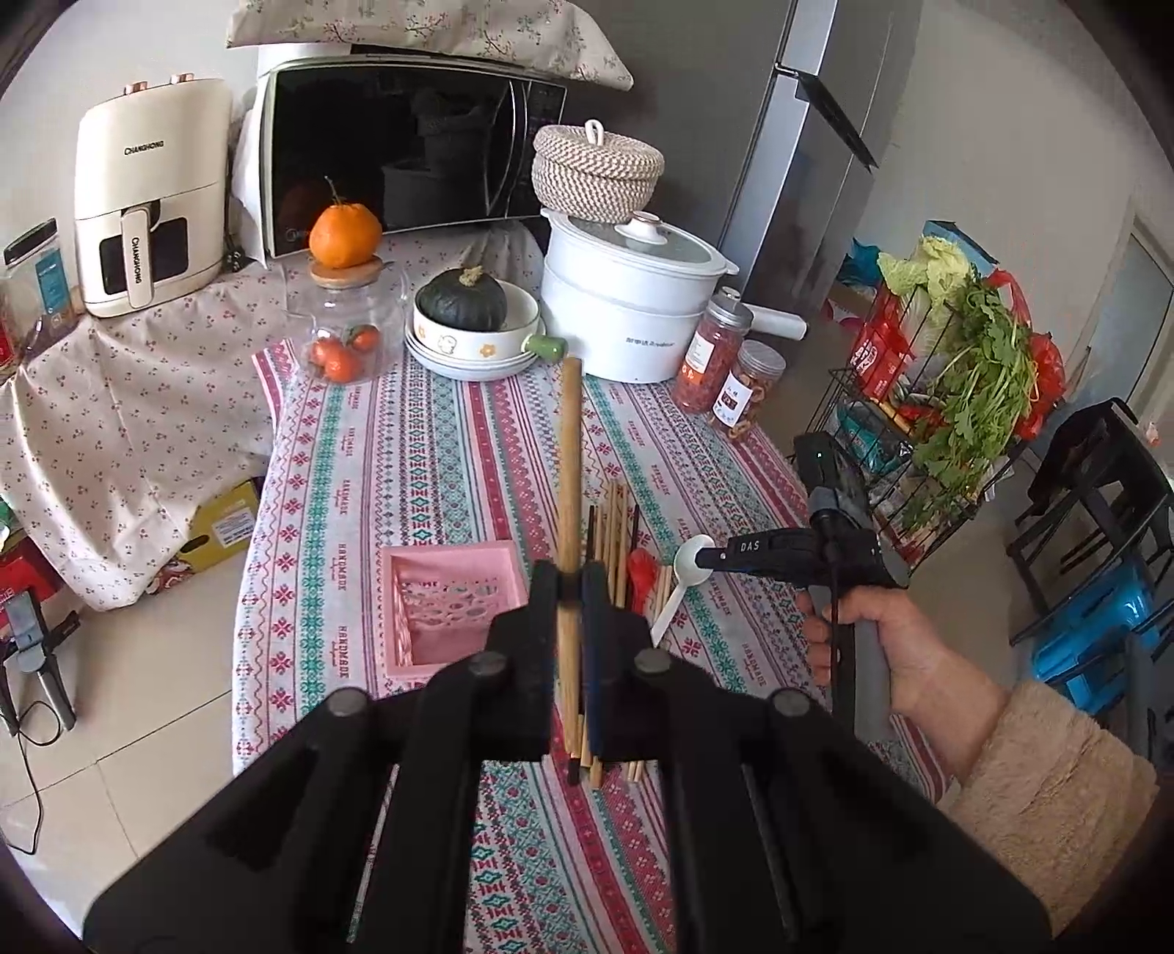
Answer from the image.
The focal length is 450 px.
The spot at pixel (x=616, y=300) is 118 mm above the table.
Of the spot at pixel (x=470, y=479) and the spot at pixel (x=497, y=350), the spot at pixel (x=497, y=350) is higher.
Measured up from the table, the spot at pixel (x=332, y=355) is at 34 mm.
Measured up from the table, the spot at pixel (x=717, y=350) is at 94 mm.
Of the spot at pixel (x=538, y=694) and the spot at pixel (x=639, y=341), the spot at pixel (x=639, y=341) is lower.
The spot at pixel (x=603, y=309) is 101 mm above the table.
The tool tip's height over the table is 193 mm.
